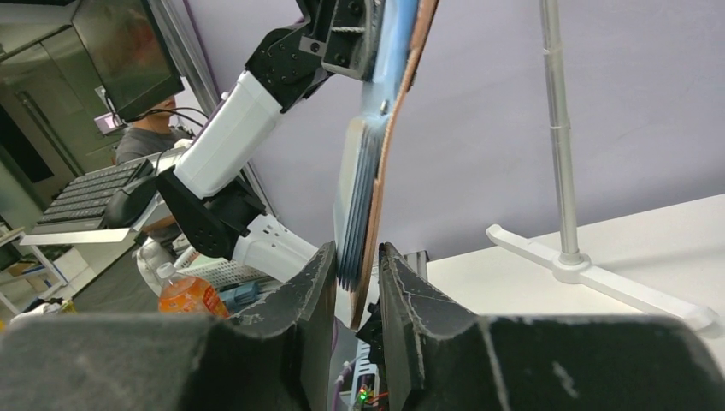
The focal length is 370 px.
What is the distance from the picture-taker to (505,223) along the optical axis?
2.505 feet

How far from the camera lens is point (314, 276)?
10.5 centimetres

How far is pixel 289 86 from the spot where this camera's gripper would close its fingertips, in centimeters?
24.3

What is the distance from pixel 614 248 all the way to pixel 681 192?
8.26 inches

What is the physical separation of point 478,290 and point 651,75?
45.8 cm

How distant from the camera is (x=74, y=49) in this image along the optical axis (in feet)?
12.731

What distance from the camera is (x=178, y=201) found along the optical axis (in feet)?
1.433

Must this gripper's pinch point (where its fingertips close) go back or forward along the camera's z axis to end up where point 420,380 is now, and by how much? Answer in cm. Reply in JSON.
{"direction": "back", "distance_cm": 9.4}

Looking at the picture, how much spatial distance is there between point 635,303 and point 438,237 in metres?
0.368

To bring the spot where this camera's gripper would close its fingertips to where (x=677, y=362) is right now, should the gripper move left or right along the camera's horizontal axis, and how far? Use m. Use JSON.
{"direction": "right", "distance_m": 0.029}

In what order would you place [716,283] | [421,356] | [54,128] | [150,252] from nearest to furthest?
[421,356]
[716,283]
[150,252]
[54,128]

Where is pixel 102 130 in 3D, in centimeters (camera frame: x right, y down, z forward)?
(-276.1, -81.4, 391.3)

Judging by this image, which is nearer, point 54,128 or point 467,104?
point 467,104

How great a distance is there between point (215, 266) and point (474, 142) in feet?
2.267

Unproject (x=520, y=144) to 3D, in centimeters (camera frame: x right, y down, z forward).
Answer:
(29.7, -11.6, 68.7)

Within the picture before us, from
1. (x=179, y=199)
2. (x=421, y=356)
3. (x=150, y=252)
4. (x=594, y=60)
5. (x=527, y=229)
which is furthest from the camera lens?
(x=150, y=252)

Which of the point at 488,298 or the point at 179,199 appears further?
the point at 488,298

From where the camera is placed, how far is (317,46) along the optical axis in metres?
0.242

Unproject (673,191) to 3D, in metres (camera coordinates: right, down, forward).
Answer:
(0.588, -0.029, 0.688)

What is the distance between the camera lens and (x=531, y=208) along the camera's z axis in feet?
2.431

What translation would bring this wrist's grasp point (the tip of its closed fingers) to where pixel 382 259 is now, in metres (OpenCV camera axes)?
(0.009, 0.001, -0.026)

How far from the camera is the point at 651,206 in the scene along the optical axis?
0.705 meters

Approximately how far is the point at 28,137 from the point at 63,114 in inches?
22.40

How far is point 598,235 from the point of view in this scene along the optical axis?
26.00 inches

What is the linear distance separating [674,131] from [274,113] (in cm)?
69.4

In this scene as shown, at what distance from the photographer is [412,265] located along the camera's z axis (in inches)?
30.87

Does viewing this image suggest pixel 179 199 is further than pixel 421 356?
Yes
